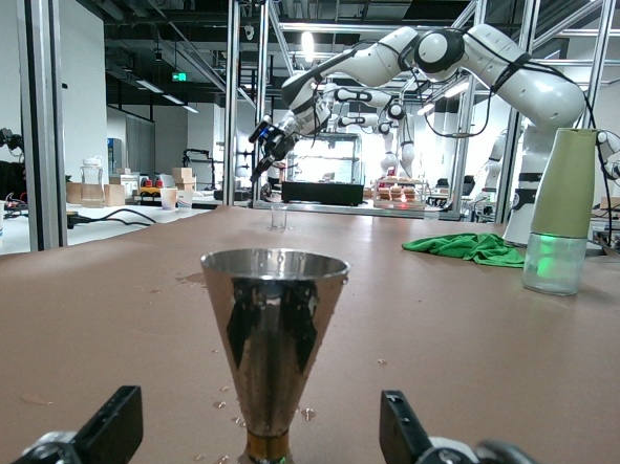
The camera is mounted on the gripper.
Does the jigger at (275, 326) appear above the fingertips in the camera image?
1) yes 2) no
1
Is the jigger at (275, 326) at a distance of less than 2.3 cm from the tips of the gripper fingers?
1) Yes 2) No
2
